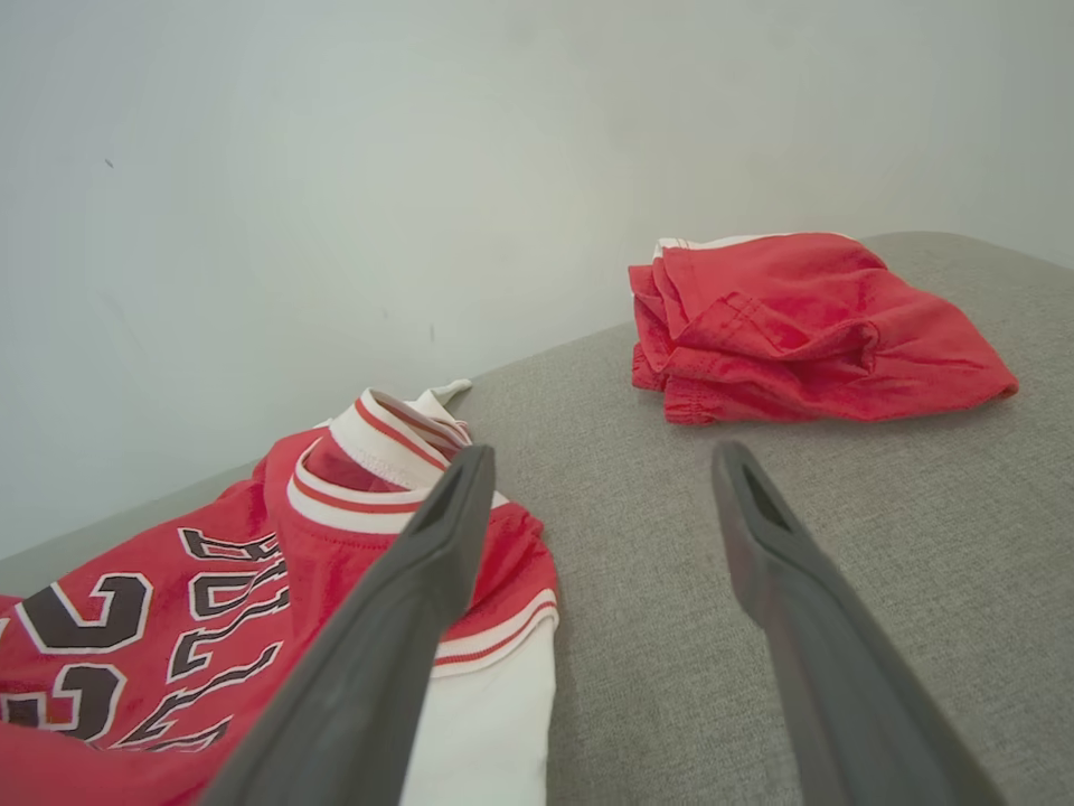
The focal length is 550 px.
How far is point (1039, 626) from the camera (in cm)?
15.3
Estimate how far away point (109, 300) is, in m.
0.480
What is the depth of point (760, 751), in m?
0.149
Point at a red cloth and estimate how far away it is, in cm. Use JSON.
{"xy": [789, 334], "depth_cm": 23.1}
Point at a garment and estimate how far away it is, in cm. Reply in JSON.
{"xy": [138, 658], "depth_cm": 22.4}
